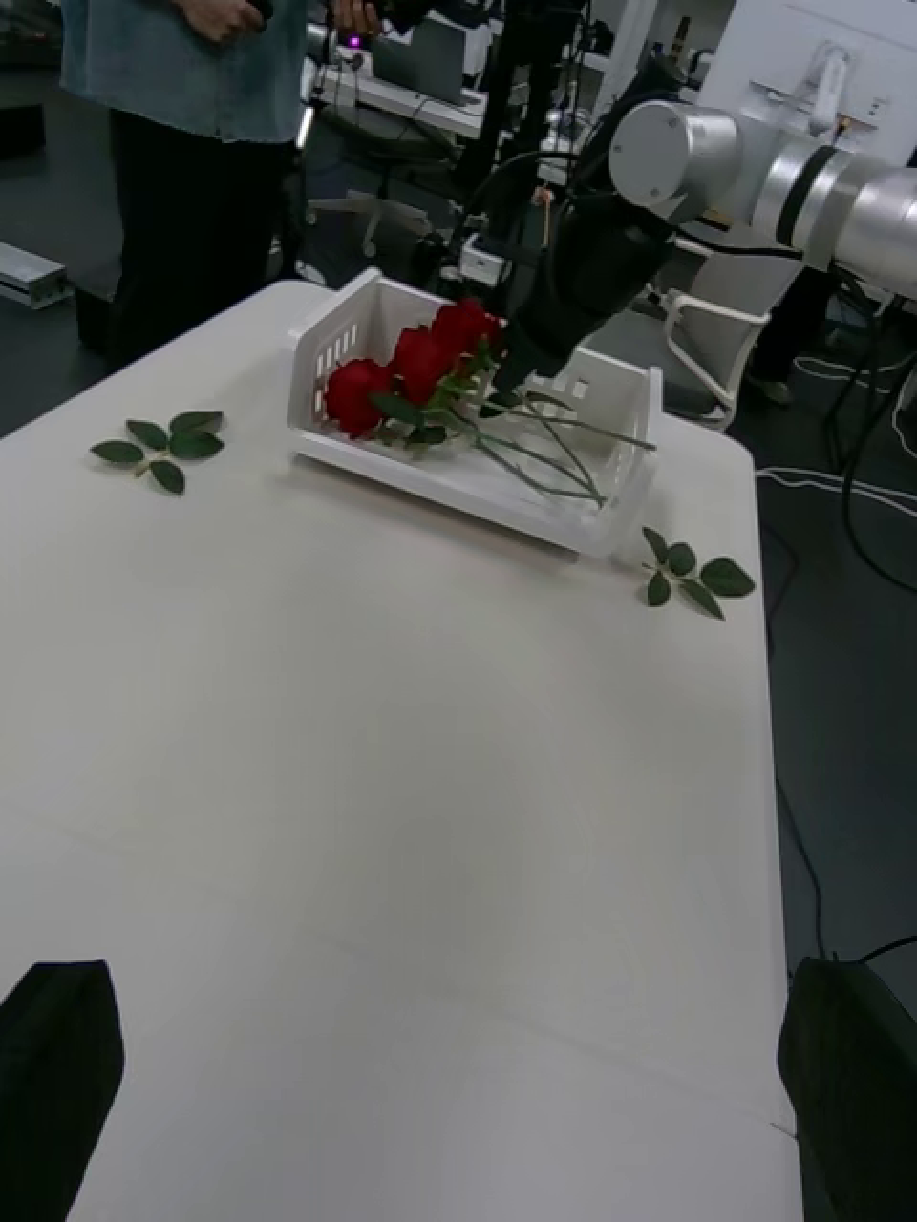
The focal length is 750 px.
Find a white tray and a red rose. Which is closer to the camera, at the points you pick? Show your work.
White tray: at (371, 312), depth ~ 87.4 cm
Red rose: at (348, 392), depth ~ 75.0 cm
Depths: 75.0 < 87.4
Answer: red rose
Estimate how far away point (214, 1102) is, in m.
0.350
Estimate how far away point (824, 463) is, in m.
2.950
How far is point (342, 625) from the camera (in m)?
0.604
